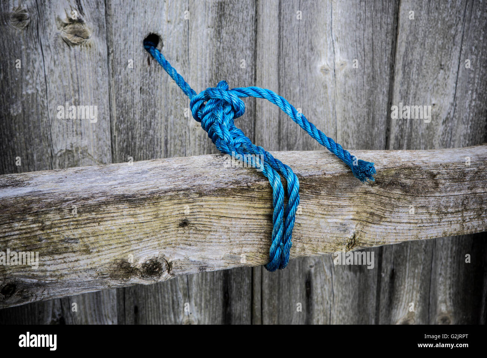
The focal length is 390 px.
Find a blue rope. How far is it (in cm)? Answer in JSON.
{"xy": [241, 145], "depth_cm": 35.1}
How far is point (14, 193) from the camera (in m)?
0.293
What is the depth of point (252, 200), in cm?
32.6
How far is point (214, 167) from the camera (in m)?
0.335
